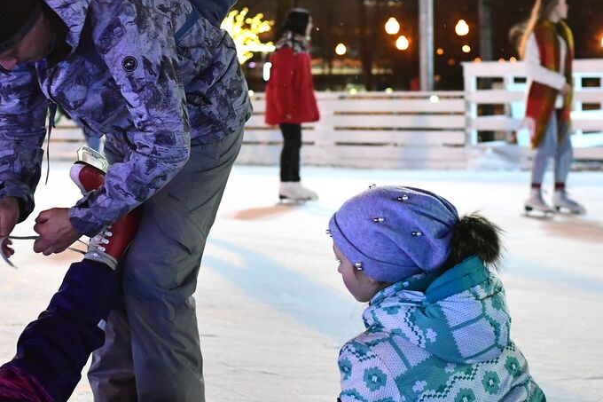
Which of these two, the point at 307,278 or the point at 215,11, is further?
the point at 307,278

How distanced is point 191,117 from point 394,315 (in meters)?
0.99

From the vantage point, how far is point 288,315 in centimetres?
494

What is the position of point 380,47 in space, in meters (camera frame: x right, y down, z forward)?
(2.58, -4.98, 40.79)

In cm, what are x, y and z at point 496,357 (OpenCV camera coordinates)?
(32, 26, 208)

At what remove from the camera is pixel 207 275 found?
594 centimetres

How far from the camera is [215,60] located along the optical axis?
286 centimetres

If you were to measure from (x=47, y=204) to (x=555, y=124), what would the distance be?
13.0ft

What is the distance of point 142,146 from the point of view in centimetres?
259

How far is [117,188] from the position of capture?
8.58 feet

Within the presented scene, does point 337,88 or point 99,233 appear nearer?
point 99,233

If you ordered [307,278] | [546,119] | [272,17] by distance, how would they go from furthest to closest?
[272,17]
[546,119]
[307,278]

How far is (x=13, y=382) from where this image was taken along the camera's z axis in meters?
2.58

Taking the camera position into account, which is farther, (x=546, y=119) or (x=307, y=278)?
(x=546, y=119)

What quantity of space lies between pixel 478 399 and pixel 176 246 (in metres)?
1.02

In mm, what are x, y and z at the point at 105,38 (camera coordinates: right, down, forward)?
(-397, -329, 2553)

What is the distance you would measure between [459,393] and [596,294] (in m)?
3.41

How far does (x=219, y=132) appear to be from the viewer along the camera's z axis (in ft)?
9.60

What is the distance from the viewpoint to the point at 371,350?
205cm

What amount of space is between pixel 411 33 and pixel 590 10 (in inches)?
325

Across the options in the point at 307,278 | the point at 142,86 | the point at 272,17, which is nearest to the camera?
the point at 142,86

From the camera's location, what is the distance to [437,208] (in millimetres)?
2163

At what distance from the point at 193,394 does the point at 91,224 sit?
20.8 inches
